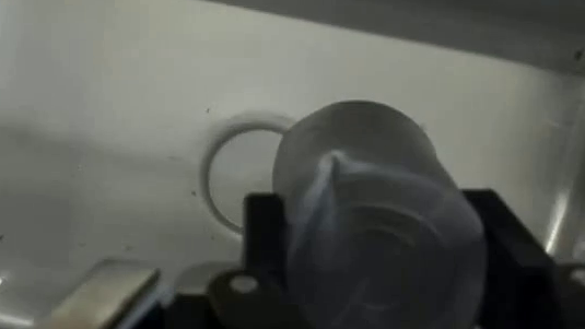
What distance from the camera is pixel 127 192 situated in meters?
0.274

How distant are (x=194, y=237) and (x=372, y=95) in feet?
0.254

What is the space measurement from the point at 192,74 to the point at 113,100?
1.14 inches

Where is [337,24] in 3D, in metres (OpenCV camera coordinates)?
(0.015, -0.047, 0.268)

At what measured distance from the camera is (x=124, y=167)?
27.3 centimetres

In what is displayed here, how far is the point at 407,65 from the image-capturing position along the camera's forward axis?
269 millimetres

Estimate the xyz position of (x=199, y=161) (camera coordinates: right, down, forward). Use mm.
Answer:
(-32, -1, 271)

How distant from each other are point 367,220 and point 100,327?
0.062 metres

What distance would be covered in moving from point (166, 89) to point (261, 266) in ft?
0.487

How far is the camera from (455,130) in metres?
0.270

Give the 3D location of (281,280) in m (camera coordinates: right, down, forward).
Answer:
(-0.002, 0.019, 0.130)

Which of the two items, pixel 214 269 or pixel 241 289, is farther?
pixel 214 269

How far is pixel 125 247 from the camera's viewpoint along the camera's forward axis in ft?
0.905

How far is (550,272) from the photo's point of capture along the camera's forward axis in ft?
0.436

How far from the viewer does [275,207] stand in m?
0.157

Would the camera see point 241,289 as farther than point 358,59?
No

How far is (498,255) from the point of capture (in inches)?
5.82

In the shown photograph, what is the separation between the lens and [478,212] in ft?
0.516

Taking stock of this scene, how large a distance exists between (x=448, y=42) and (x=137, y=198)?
0.118m

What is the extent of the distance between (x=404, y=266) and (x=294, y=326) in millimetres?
50
